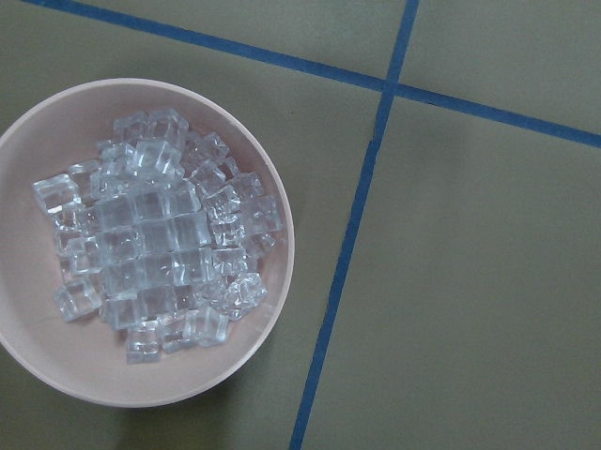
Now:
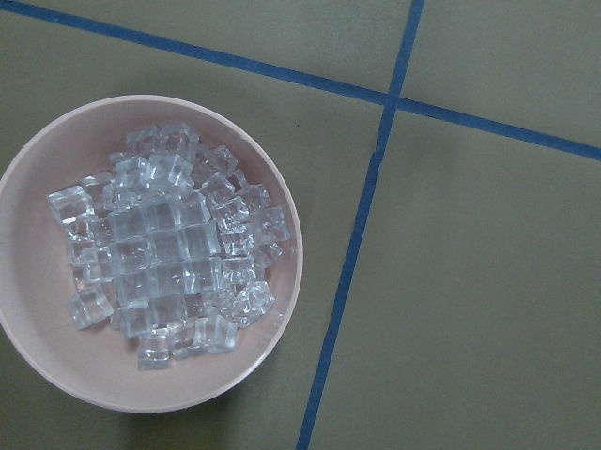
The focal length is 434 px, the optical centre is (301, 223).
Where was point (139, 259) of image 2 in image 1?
[127, 249]
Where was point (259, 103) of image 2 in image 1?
[252, 89]
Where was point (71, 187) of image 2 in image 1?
[58, 175]
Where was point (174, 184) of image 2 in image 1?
[162, 172]
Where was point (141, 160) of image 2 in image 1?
[128, 147]
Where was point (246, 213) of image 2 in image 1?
[237, 202]
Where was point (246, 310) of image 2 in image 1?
[237, 303]
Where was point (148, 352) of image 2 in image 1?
[137, 345]
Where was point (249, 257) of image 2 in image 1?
[240, 248]
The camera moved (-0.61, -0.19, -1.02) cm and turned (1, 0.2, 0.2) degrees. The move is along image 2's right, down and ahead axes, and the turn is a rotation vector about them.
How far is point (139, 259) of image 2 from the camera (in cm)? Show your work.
Match in image 1: (127, 249)
Lens distortion: small
Corrected for the turn = (127, 249) rotated by (-1, -0.2, -0.2) degrees = (125, 257)
Disparity in x = 125 - 139 = -14 px
Pixels from centre = 125 - 301 = -176 px
Depth = (focal length · move right - pixels from centre · move ahead) / disparity = (434 · (-0.61) - (-176) · (-1.02)) / (-14) = (-264.74 - 179.52) / (-14) = -444.26 / (-14) = 31.7 cm
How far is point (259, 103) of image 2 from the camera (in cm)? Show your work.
Match in image 1: (252, 89)
Lens distortion: small
Corrected for the turn = (252, 89) rotated by (-1, -0.2, -0.2) degrees = (250, 97)
Disparity in x = 250 - 259 = -9 px, too small to triangulate
Depth by eye ≈ 36.5 cm
